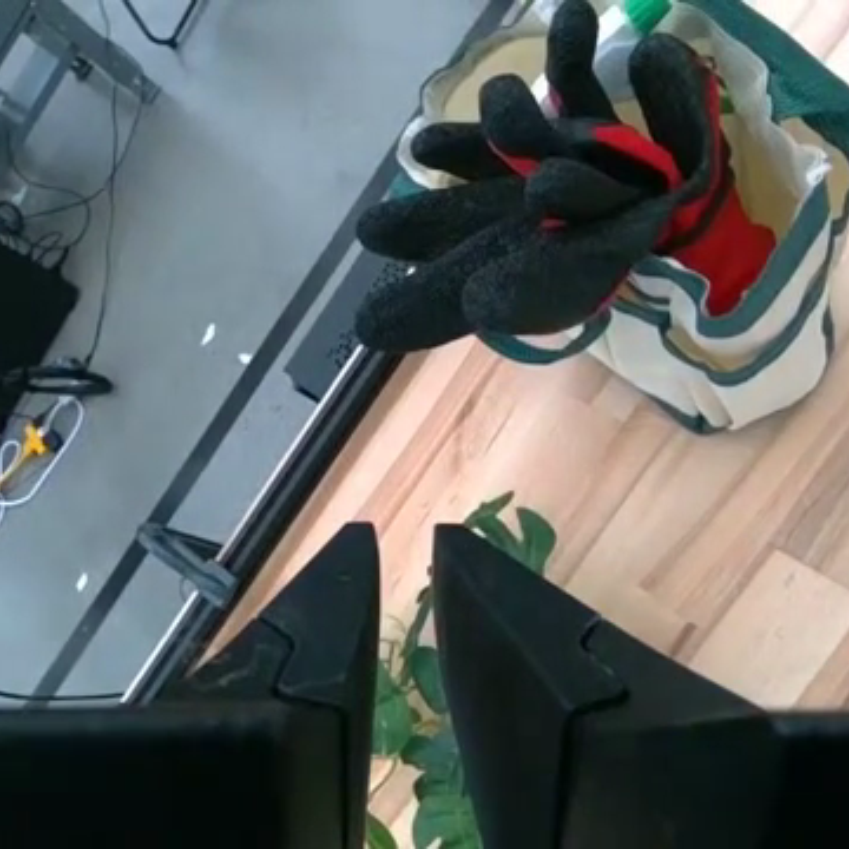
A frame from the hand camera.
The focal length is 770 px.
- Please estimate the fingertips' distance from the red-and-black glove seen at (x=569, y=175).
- ~7.9 in
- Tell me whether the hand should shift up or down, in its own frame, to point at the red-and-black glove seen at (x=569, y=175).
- up
